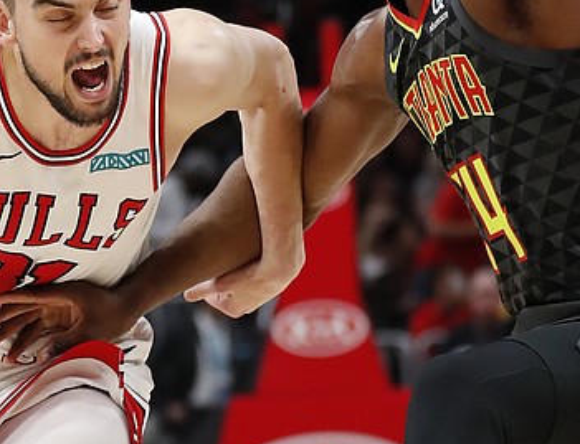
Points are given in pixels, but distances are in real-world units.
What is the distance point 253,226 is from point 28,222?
2.36ft

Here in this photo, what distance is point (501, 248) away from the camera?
154 inches

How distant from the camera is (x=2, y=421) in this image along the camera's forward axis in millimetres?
4411

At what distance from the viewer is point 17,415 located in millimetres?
4405

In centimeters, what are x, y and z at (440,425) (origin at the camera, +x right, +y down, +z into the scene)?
(25, 34, 338)

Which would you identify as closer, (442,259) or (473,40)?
(473,40)

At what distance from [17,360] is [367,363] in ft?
15.5

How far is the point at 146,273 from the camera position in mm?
4766

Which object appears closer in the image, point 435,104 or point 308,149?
point 435,104

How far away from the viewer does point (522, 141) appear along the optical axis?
3.77 meters

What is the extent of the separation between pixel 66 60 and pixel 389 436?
519cm

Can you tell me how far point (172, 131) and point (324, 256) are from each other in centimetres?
453

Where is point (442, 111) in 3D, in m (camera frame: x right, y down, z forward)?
(0.30, -0.22, 3.98)

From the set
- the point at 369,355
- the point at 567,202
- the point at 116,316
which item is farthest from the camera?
the point at 369,355

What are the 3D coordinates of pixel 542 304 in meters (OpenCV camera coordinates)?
(0.48, 0.16, 3.86)

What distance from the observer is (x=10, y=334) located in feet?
14.7

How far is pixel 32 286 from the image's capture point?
451 centimetres

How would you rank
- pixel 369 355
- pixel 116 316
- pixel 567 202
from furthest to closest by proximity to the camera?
1. pixel 369 355
2. pixel 116 316
3. pixel 567 202

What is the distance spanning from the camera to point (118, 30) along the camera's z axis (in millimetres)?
4194

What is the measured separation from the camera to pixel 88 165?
439cm

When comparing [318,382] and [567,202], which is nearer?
[567,202]

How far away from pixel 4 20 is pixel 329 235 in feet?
15.7

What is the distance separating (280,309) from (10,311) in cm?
466
